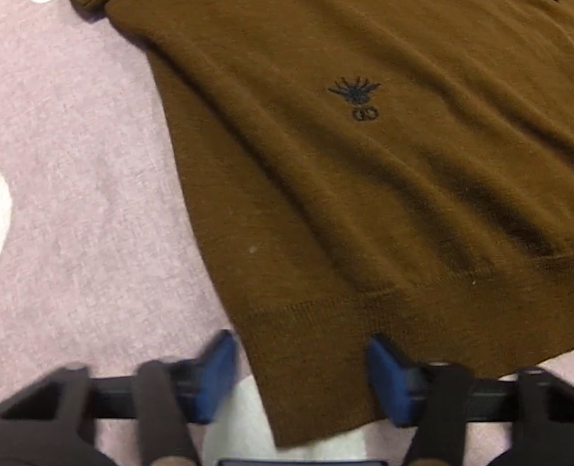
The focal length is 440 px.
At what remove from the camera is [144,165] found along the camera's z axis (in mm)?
193

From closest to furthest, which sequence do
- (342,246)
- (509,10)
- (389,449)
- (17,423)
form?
(17,423)
(389,449)
(342,246)
(509,10)

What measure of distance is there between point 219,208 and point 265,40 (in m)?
0.106

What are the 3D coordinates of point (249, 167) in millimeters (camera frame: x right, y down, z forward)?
(-17, -29, 192)

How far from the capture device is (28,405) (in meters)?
0.078

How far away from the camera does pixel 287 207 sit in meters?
0.186

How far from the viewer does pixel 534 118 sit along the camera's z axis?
221mm

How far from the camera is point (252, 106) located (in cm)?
20.0

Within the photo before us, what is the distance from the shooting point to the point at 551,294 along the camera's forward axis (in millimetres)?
178

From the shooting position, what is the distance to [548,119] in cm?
22.2

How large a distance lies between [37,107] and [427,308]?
21.4cm

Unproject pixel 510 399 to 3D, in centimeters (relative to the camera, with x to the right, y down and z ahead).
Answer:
(4.9, 3.7, 8.3)

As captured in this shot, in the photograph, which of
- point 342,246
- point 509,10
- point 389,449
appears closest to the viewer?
point 389,449

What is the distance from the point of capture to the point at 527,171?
208mm

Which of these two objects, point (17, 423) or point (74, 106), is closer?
point (17, 423)

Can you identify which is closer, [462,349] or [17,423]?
[17,423]

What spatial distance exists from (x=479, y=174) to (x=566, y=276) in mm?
68

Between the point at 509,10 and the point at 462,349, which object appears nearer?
the point at 462,349

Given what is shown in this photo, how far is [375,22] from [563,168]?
14.1cm

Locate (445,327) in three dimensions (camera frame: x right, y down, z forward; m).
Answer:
(0.065, 0.039, 0.169)

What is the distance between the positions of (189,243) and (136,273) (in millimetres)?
26

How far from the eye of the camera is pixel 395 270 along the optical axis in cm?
17.6

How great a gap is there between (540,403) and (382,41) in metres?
0.214
